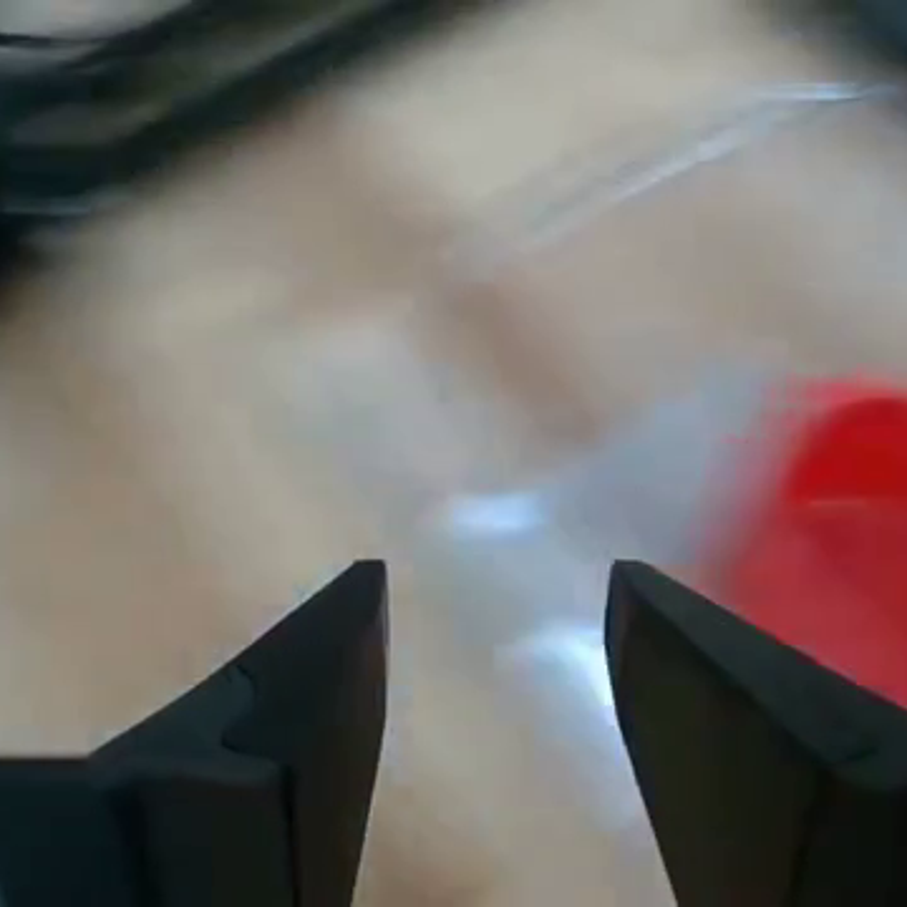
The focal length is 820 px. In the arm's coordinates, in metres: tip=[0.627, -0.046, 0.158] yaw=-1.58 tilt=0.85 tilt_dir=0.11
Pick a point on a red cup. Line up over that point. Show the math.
Red cup: pixel (905, 568)
Going straight down, the gripper lands at: (527, 754)
Error right in the picture ≈ 0.118 m
Error up in the picture ≈ 0.052 m
Picture right, in the arm's axes = (cos(yaw), sin(yaw)) = (cos(-1.58), sin(-1.58)) = (-0.009, -1.000)
Picture up, in the arm's axes = (-sin(yaw), cos(yaw)) = (1.000, -0.009)
Move = error right × picture right + error up × picture up = 0.118 × (-0.009, -1.000) + 0.052 × (1.000, -0.009) = (0.051, -0.118) m
Goal = tip + move = (0.627, -0.046) + (0.051, -0.118) = (0.678, -0.164) m
Length of the move = √(0.051² + (-0.118)²) = 0.129 m
Lined up before the move (within 0.02 m)? 0.129 ≥ 0.02, so no
